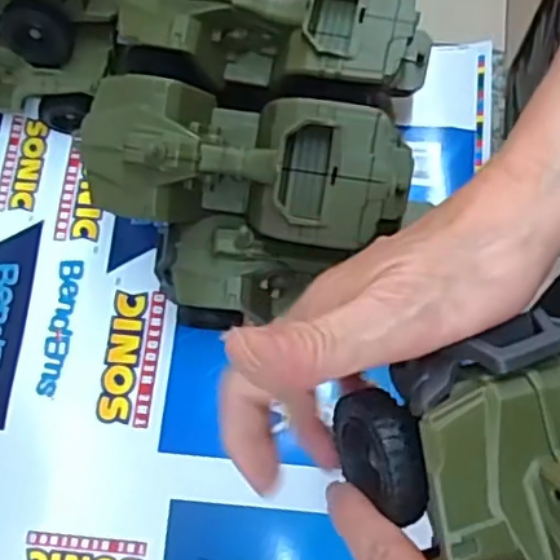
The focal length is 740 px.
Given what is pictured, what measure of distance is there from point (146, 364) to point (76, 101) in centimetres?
18.8

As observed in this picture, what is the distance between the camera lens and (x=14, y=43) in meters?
0.491

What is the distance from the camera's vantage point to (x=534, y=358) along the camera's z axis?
21.3cm

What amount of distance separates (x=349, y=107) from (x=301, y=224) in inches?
2.67

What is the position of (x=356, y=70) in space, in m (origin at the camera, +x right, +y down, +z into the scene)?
(0.043, -0.119, 0.427)

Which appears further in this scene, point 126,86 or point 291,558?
point 291,558

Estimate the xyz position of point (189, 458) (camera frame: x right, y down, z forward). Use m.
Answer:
(-0.060, 0.119, 0.487)

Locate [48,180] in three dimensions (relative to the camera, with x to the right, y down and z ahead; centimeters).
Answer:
(-17.1, -7.3, 55.1)

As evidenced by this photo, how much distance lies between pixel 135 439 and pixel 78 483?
4.7 centimetres

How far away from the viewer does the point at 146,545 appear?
0.475m

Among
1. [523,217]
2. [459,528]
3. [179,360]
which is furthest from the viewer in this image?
[179,360]

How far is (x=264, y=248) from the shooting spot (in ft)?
1.483

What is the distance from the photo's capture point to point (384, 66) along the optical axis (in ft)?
1.399

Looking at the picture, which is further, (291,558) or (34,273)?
(34,273)

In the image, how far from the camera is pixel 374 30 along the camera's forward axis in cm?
43.2

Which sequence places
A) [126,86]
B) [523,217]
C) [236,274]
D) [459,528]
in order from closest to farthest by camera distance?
[459,528] < [523,217] < [126,86] < [236,274]

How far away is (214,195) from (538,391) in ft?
0.937

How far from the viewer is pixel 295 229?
1.368ft

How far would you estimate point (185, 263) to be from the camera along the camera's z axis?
46.4 centimetres

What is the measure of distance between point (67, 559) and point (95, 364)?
0.424ft

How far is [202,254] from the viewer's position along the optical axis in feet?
1.517

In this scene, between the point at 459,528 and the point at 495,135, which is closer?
the point at 459,528

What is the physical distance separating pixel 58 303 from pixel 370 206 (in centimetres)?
24.4
